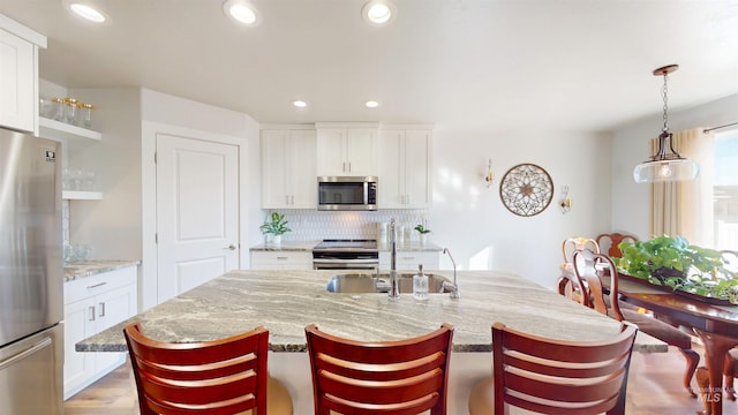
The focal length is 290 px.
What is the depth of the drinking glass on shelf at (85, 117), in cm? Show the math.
Edge pixels: (88, 103), (84, 128)
Actual size: about 20.8 cm
Size in the image = sqrt((88 - 84)^2 + (128 - 103)^2) = 25 px
Depth = focal length * actual size / size in the image = 290 * 20.8 / 25 = 241.3 cm
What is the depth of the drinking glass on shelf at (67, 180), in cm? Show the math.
Edge pixels: (67, 168), (67, 190)
Actual size: about 17.9 cm
Size in the image = 190 - 168 = 22 px
Depth = focal length * actual size / size in the image = 290 * 17.9 / 22 = 236.0 cm
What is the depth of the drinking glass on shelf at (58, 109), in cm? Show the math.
Edge pixels: (58, 97), (58, 120)
Actual size: about 17.7 cm
Size in the image = 120 - 97 = 23 px
Depth = focal length * actual size / size in the image = 290 * 17.7 / 23 = 223.2 cm
